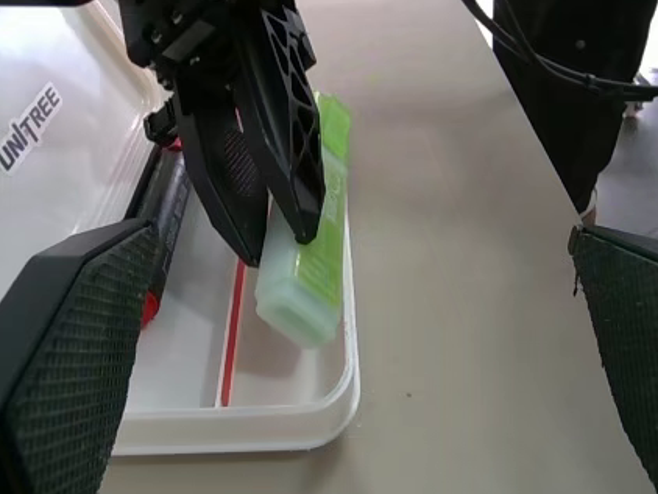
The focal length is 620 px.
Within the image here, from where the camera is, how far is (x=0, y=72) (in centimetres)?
19.2

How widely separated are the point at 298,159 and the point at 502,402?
0.09 m

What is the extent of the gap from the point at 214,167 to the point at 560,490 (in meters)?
0.14

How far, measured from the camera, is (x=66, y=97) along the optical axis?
21.6 cm

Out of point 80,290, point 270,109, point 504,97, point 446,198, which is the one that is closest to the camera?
point 80,290

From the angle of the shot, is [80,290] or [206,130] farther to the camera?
[206,130]

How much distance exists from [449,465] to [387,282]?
0.207 feet

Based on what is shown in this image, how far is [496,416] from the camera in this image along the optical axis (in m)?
0.16

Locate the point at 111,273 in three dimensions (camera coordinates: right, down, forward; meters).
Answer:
(-0.029, 0.004, 0.081)

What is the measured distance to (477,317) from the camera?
19.1 centimetres

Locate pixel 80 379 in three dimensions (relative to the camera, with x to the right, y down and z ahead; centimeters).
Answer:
(-2.9, 1.5, 7.1)

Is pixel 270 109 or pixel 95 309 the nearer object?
pixel 95 309

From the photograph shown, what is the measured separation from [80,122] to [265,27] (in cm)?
8.1

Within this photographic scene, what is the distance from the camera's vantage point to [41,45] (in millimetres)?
211

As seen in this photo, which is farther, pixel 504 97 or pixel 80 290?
pixel 504 97

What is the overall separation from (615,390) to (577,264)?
0.069ft

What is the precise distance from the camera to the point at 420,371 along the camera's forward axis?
0.575ft

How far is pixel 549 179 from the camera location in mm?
252

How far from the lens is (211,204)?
20.0cm

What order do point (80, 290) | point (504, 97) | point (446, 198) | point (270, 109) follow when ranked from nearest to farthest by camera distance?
point (80, 290)
point (270, 109)
point (446, 198)
point (504, 97)

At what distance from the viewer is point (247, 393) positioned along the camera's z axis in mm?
171

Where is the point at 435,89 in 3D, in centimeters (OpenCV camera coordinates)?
(5.7, -8.4, 32.3)

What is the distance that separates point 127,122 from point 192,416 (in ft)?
0.46
